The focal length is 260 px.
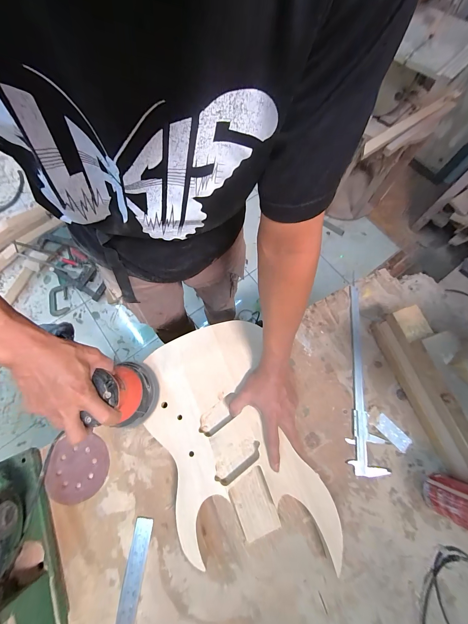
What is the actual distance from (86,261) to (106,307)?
280mm

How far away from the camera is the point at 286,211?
0.263 metres

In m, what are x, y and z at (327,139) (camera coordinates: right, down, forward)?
(0.079, -0.146, 0.217)

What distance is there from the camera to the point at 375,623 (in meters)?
0.423

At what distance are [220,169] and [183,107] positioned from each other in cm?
7.1

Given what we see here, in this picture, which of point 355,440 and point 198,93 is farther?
point 355,440

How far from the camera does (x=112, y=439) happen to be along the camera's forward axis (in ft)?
1.638

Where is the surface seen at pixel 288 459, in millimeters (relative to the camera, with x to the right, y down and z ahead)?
(97, 261, 456)

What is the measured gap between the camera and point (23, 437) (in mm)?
1129

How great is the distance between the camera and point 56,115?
0.627 ft

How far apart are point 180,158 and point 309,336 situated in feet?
1.490

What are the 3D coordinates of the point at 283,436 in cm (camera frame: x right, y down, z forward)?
(8.9, 22.6, 46.5)

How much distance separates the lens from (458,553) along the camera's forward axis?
0.454 metres

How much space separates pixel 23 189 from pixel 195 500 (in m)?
2.011

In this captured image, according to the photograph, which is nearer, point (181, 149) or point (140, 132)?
point (140, 132)

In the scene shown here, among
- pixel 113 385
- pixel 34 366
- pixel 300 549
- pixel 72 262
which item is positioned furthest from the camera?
pixel 72 262

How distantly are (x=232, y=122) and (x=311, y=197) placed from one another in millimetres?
97

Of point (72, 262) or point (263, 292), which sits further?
point (72, 262)

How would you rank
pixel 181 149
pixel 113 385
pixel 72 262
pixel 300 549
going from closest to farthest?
pixel 181 149 → pixel 113 385 → pixel 300 549 → pixel 72 262

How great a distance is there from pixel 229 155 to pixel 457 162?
5.770 ft

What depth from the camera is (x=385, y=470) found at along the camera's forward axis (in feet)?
1.616

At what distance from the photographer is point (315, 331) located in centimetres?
58.0

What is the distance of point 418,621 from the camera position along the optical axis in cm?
42.6
